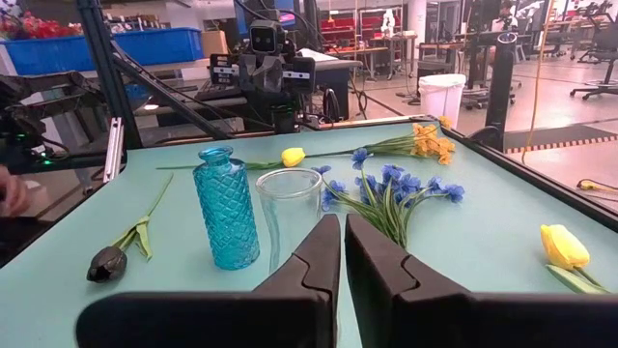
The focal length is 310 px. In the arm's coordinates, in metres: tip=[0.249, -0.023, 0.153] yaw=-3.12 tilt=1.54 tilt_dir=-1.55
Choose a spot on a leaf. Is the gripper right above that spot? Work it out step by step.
Leaf: pixel (570, 279)
Spot straight below the gripper: below the image
Gap right in the image ≈ 0.213 m
Gap up in the image ≈ 0.130 m
Image right, in the arm's axes = (cos(yaw), sin(yaw)) = (cos(-3.12), sin(-3.12)) = (-1.000, -0.022)
Image up, in the arm's axes = (-sin(yaw), cos(yaw)) = (0.022, -1.000)
Move = gap right × image right + gap up × image up = 0.213 × (-1.000, -0.022) + 0.130 × (0.022, -1.000) = (-0.210, -0.135) m
New position = tip + move = (0.249, -0.023) + (-0.210, -0.135) = (0.039, -0.158) m
Distance to move = √((-0.210)² + (-0.135)²) = 0.250 m
Lined up (within 0.02 m)? 0.250 ≥ 0.02, so no
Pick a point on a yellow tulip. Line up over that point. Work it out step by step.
Yellow tulip: pixel (565, 249)
Spot straight below the gripper: below the image
Gap right in the image ≈ 0.226 m
Gap up in the image ≈ 0.158 m
Image right, in the arm's axes = (cos(yaw), sin(yaw)) = (cos(-3.12), sin(-3.12)) = (-1.000, -0.022)
Image up, in the arm's axes = (-sin(yaw), cos(yaw)) = (0.022, -1.000)
Move = gap right × image right + gap up × image up = 0.226 × (-1.000, -0.022) + 0.158 × (0.022, -1.000) = (-0.223, -0.163) m
New position = tip + move = (0.249, -0.023) + (-0.223, -0.163) = (0.026, -0.186) m
Distance to move = √((-0.223)² + (-0.163)²) = 0.276 m
Already lined up (within 0.02 m)? 0.276 ≥ 0.02, so no
